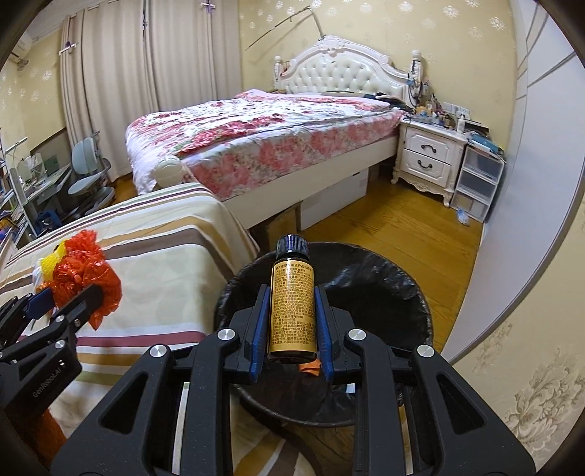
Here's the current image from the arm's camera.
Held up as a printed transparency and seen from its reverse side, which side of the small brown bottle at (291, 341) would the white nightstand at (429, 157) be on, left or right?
left
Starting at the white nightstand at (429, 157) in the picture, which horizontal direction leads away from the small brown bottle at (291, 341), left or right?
right
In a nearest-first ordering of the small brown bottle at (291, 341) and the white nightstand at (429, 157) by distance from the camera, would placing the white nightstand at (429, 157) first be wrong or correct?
wrong
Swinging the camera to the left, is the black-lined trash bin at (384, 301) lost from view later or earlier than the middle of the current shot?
earlier
